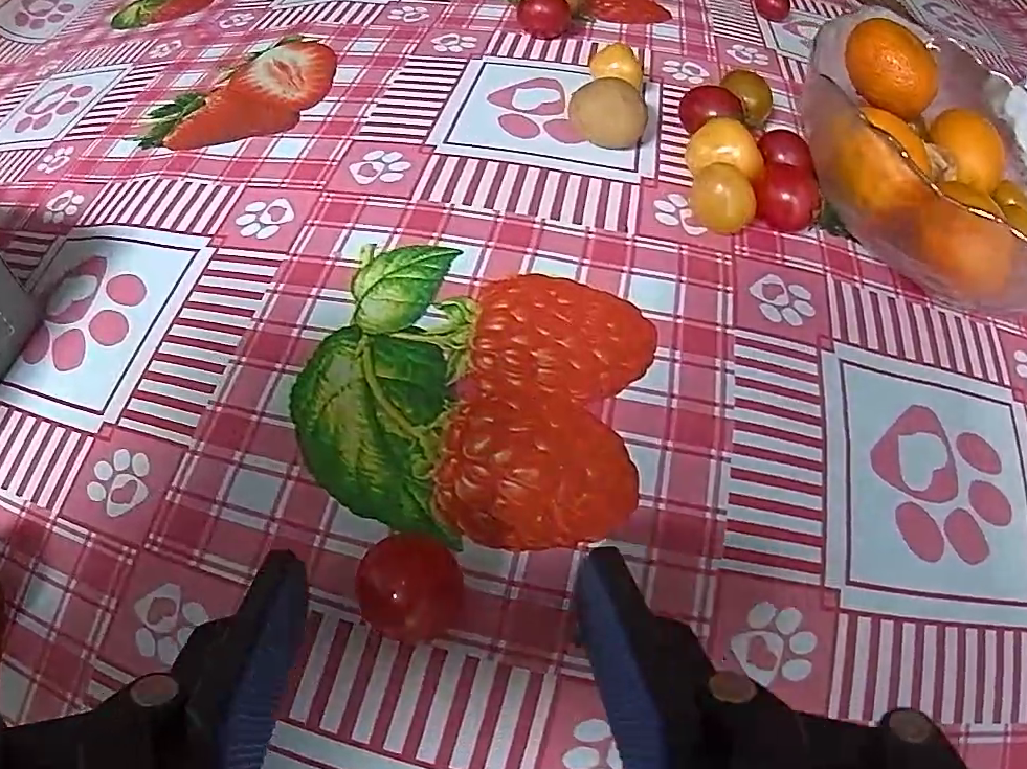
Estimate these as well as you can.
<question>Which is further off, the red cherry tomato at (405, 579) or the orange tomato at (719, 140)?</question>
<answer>The orange tomato</answer>
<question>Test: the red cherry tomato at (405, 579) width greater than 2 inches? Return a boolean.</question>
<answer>False</answer>
